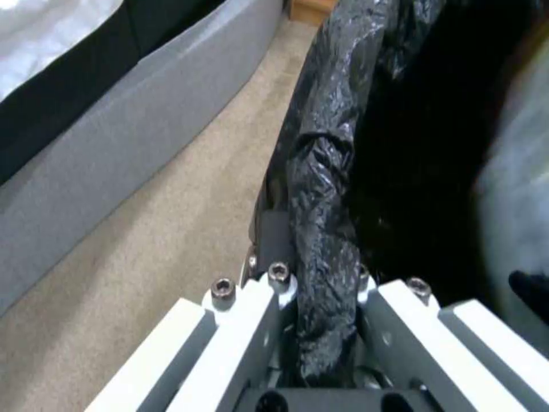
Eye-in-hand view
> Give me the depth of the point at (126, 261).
0.538 metres
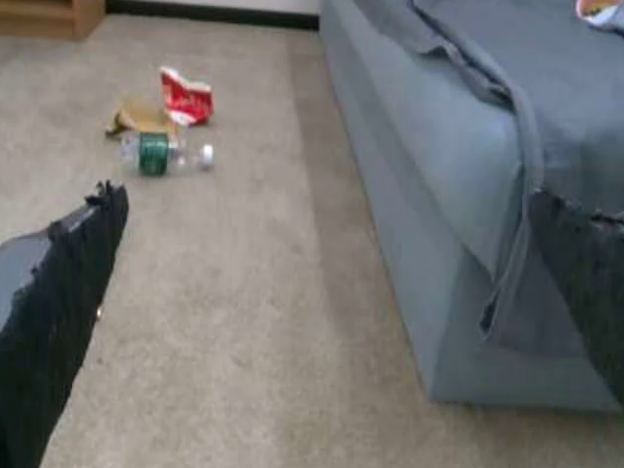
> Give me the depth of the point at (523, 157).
0.440 metres
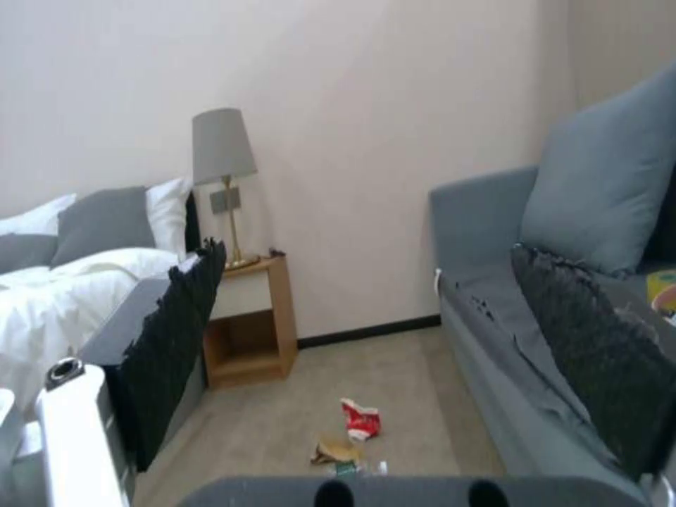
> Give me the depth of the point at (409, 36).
1.772 metres
